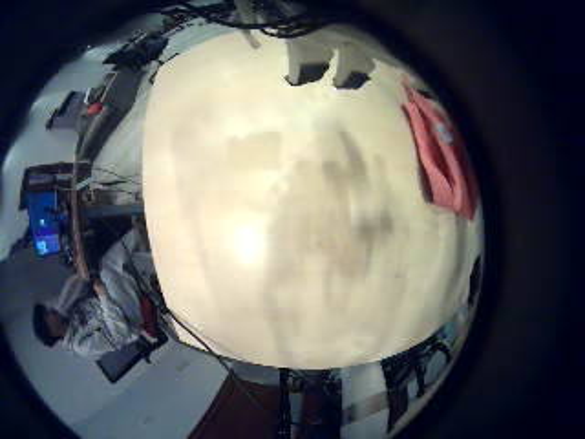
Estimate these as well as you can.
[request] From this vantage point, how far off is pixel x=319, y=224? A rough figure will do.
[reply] In camera coordinates, pixel x=319, y=224 has a depth of 14 centimeters.
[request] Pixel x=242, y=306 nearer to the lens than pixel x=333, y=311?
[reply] No
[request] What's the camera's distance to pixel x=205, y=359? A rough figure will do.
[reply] Measured from the camera, pixel x=205, y=359 is 128 centimeters away.
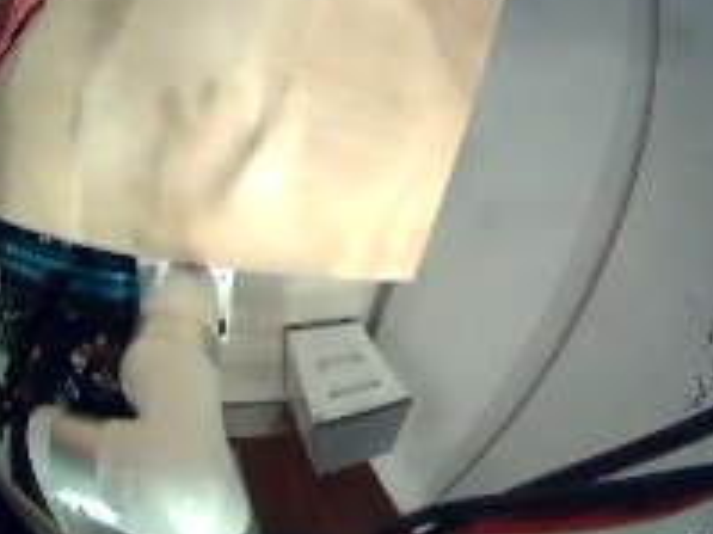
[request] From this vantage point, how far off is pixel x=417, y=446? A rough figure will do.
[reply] In camera coordinates, pixel x=417, y=446 has a depth of 113 centimeters.
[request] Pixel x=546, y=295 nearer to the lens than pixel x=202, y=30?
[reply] No
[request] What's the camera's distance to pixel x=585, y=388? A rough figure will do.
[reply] Measured from the camera, pixel x=585, y=388 is 53 centimeters away.
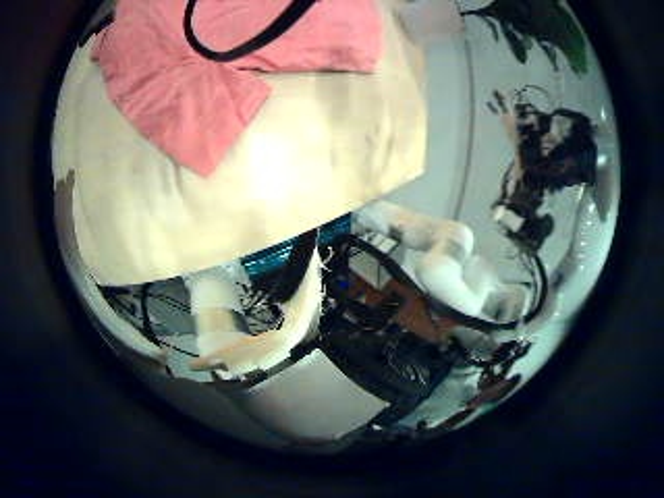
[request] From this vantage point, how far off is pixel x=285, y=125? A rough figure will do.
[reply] In camera coordinates, pixel x=285, y=125 has a depth of 25 centimeters.
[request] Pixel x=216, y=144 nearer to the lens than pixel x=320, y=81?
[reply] Yes
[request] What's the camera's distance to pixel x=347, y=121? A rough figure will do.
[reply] Measured from the camera, pixel x=347, y=121 is 33 centimeters away.
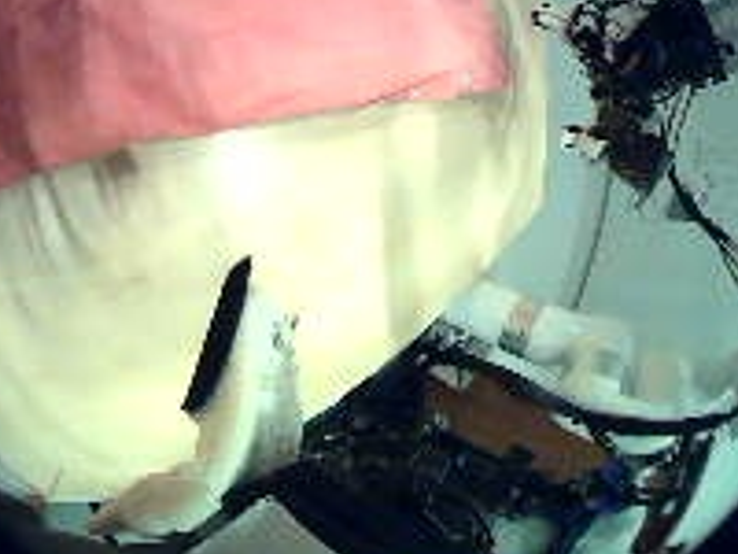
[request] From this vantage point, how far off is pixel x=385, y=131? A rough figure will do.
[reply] In camera coordinates, pixel x=385, y=131 has a depth of 21 centimeters.
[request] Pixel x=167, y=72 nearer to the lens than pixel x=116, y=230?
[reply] Yes
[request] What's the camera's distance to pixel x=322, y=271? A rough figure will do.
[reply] Measured from the camera, pixel x=322, y=271 is 23 centimeters away.
